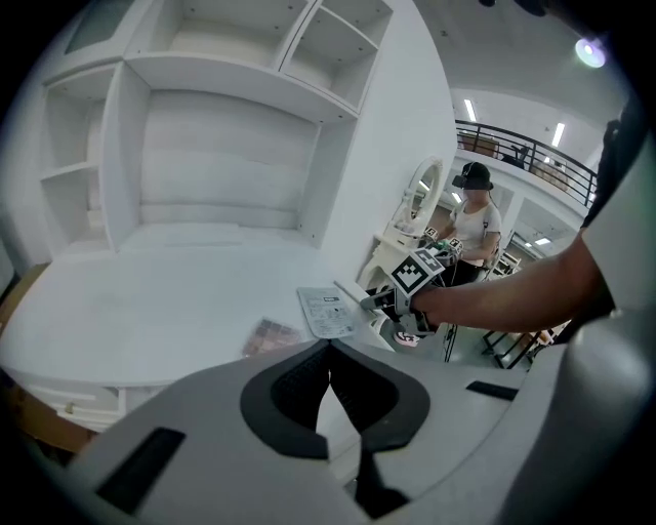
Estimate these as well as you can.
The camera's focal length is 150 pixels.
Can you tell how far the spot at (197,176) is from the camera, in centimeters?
The range from the camera to the spot at (197,176) is 43.0 cm.
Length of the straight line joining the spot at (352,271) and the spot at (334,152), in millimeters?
The real-world distance between the spot at (352,271) and the spot at (334,152) is approximately 971 mm.
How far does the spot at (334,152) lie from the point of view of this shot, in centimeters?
In camera coordinates, the spot at (334,152) has a depth of 51.5 cm.
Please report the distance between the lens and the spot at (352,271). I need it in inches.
The spot at (352,271) lies at roughly 52.5 in from the camera.
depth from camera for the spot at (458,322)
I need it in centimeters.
The camera is separated from the spot at (458,322) by 22.2 cm.
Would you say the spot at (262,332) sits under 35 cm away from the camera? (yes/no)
Yes
